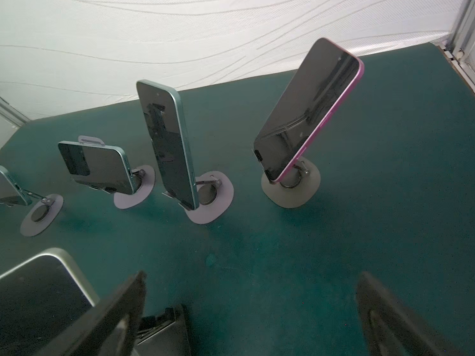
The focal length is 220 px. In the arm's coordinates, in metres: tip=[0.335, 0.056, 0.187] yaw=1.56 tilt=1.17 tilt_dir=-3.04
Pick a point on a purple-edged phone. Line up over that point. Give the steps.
Purple-edged phone: pixel (327, 75)
Spot straight below the gripper: (291, 322)
Error right in the picture ≈ 0.073 m
Error up in the picture ≈ 0.174 m
Picture right, in the arm's axes = (cos(yaw), sin(yaw)) = (cos(1.56), sin(1.56)) = (0.011, 1.000)
Picture up, in the arm's axes = (-sin(yaw), cos(yaw)) = (-1.000, 0.011)
Move = error right · picture right + error up · picture up = 0.073 · (0.011, 1.000) + 0.174 · (-1.000, 0.011) = (-0.173, 0.075) m
Target = tip + move = (0.335, 0.056) + (-0.173, 0.075) = (0.162, 0.131) m
Distance to move = √((-0.173)² + 0.075²) = 0.189 m
Lined up before the move (within 0.02 m)? 0.189 ≥ 0.02, so no
